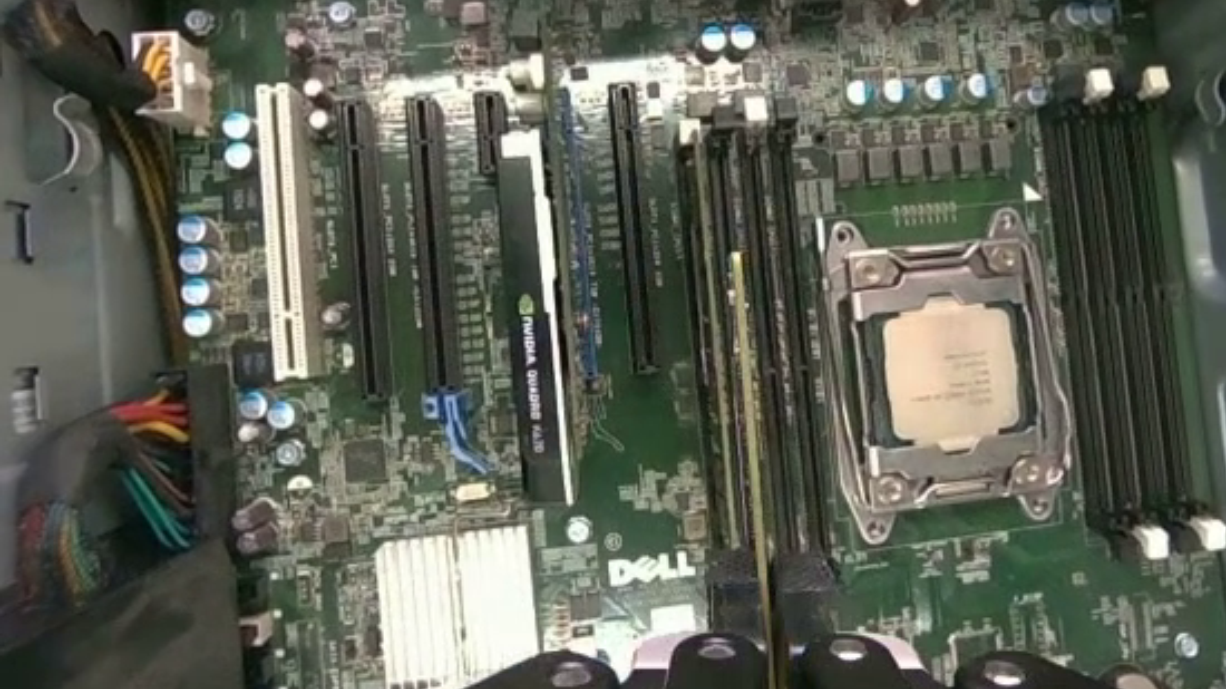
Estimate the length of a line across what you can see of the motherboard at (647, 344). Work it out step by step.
Actual size ~ 30.1 cm
Opposite edges: (234, 383), (1177, 296)
Size in the image = sqrt((1177 - 234)**2 + (383 - 296)**2) = 947 px
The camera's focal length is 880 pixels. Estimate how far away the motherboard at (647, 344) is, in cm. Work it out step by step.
Depth = focal length * actual size / size in the image = 880 * 30.1 / 947 = 28.0 cm
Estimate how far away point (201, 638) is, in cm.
21.4
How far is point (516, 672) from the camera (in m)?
0.105
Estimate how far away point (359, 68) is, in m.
0.272
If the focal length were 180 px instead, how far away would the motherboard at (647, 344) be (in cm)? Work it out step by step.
Depth = focal length * actual size / size in the image = 180 * 30.1 / 947 = 5.7 cm
